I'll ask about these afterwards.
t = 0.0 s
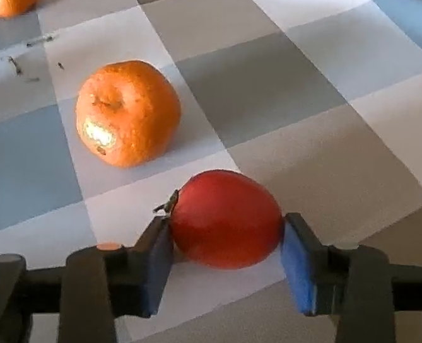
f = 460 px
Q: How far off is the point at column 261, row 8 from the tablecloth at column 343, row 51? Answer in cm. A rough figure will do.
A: 6 cm
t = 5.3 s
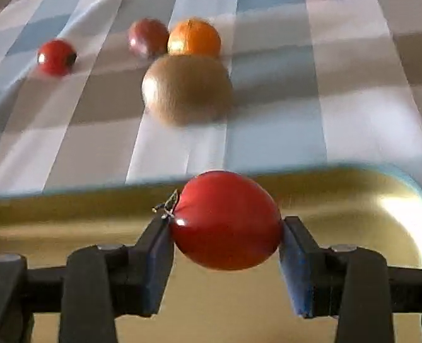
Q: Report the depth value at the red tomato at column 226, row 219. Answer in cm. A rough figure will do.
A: 13 cm
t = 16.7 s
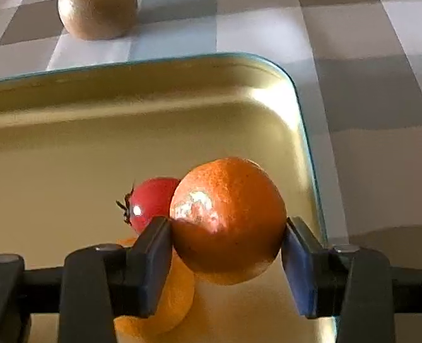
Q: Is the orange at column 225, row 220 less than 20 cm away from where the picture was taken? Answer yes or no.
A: yes
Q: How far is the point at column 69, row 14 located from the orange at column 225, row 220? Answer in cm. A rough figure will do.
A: 25 cm
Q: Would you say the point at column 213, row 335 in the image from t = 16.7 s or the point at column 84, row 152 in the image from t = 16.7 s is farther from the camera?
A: the point at column 84, row 152 in the image from t = 16.7 s
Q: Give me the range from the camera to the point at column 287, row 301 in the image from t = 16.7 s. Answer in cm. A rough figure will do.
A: 20 cm
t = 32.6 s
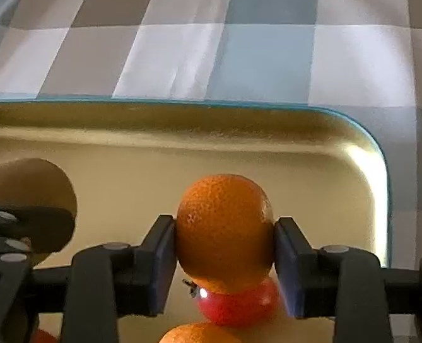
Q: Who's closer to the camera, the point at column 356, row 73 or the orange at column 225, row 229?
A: the orange at column 225, row 229
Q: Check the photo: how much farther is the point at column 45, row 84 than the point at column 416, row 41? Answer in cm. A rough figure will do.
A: 6 cm
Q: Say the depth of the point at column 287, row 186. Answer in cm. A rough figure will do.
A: 25 cm
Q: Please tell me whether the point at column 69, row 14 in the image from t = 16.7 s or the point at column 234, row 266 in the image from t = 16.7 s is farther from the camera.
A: the point at column 69, row 14 in the image from t = 16.7 s
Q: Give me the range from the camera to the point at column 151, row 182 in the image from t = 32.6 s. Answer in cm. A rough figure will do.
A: 27 cm
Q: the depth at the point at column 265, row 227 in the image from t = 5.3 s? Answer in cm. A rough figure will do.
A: 13 cm
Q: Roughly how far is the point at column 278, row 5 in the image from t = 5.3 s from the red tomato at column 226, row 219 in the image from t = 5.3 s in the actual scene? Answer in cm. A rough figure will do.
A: 32 cm
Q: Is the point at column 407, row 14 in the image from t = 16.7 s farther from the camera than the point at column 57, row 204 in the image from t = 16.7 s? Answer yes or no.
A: yes
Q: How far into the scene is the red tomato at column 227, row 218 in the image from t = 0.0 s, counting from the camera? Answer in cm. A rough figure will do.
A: 13 cm
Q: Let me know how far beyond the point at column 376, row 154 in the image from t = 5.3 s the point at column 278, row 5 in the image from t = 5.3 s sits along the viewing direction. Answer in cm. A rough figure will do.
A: 13 cm
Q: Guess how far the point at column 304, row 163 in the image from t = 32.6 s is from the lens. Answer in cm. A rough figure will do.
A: 25 cm
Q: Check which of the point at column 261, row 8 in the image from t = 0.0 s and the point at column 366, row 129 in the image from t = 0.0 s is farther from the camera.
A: the point at column 261, row 8 in the image from t = 0.0 s
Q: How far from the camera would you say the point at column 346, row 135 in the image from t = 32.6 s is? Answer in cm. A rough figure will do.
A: 23 cm
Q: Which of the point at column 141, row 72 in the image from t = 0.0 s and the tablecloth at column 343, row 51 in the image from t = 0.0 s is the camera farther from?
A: the tablecloth at column 343, row 51 in the image from t = 0.0 s
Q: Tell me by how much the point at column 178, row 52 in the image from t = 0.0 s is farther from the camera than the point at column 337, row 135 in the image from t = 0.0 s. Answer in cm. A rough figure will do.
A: 4 cm
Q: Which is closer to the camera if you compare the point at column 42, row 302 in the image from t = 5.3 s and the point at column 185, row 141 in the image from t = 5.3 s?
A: the point at column 42, row 302 in the image from t = 5.3 s
